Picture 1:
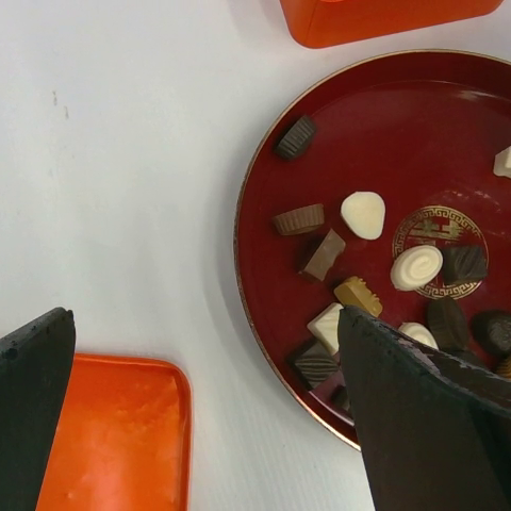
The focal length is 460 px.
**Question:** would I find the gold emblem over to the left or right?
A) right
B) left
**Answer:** A

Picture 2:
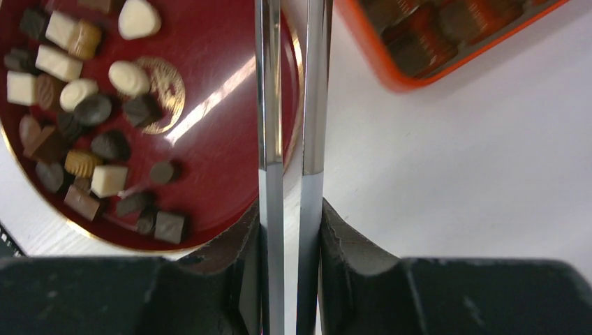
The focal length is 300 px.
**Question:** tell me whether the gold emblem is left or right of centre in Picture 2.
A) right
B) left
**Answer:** B

